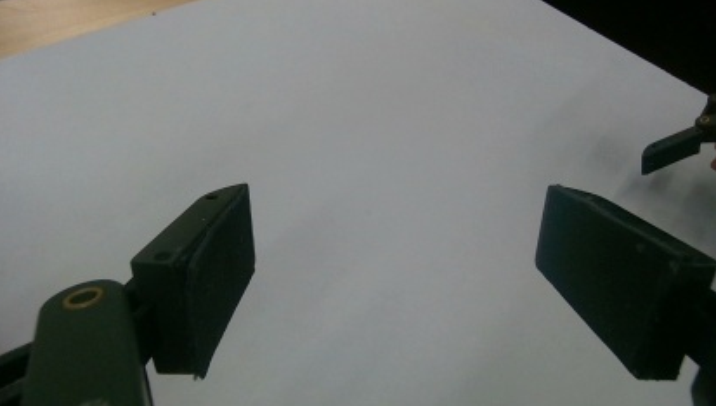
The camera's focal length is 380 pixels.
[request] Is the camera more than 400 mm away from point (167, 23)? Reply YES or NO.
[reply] NO.
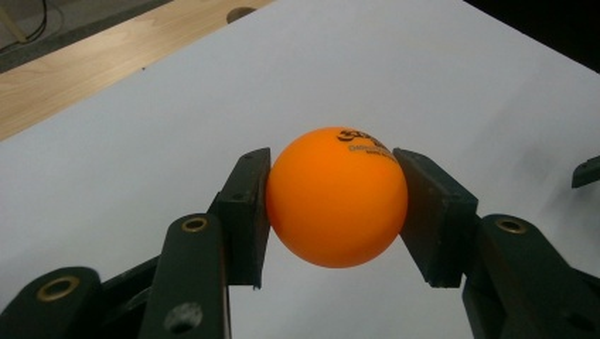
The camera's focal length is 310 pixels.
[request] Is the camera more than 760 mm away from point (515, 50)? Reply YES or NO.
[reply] NO.
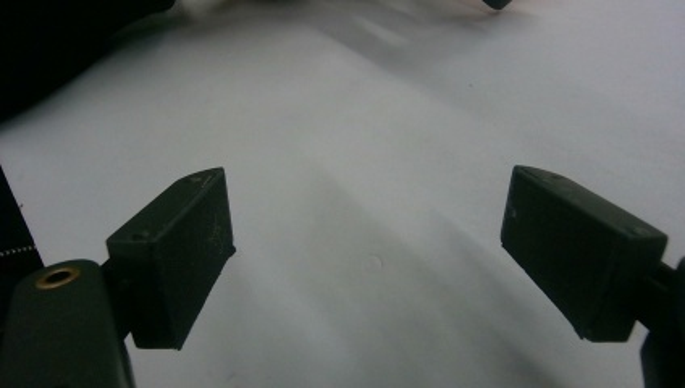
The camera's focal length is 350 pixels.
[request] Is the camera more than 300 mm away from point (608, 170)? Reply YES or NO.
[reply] NO.
